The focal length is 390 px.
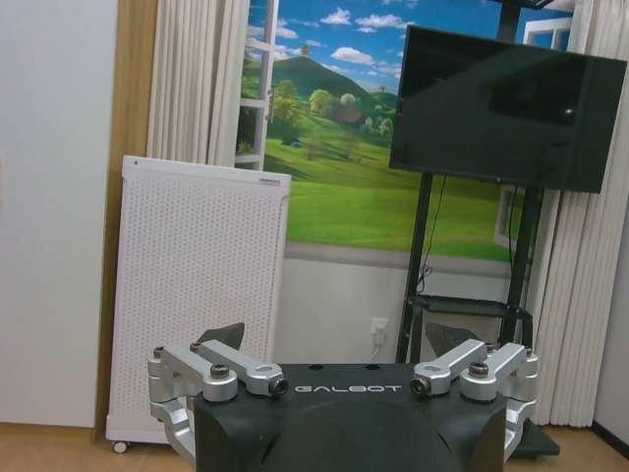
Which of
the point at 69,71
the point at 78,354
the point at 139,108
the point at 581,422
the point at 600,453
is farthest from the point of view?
the point at 581,422

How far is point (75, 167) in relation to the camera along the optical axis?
4.259ft

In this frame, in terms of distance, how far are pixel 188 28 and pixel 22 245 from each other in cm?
106.0

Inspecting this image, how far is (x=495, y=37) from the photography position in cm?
181.0

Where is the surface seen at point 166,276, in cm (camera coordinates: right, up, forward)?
(-51.3, -12.2, 133.3)

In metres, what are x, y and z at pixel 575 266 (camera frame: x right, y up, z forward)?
(1.237, -0.122, 1.829)

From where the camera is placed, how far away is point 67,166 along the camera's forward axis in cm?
129.6

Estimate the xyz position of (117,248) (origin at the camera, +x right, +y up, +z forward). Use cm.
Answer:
(-72.0, -2.5, 140.2)

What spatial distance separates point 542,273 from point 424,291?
0.553 meters

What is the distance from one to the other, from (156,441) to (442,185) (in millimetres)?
1633

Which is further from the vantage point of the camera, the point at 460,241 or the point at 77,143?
the point at 460,241

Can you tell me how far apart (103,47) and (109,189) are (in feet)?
1.522

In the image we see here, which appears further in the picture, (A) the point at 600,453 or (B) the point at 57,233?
(A) the point at 600,453

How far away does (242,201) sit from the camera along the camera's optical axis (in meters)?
1.321

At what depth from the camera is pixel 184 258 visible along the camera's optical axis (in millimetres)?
1330

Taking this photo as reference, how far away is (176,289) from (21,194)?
60.8 cm

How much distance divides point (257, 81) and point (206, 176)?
0.718 m

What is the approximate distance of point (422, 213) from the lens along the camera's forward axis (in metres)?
1.758

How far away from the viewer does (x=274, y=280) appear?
1.355m

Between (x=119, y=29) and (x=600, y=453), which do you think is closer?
(x=119, y=29)

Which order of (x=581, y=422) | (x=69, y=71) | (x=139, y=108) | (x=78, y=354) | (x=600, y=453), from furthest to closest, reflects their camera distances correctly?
(x=581, y=422)
(x=600, y=453)
(x=139, y=108)
(x=78, y=354)
(x=69, y=71)

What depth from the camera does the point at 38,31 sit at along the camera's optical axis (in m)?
1.246

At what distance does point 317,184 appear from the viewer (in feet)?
6.091
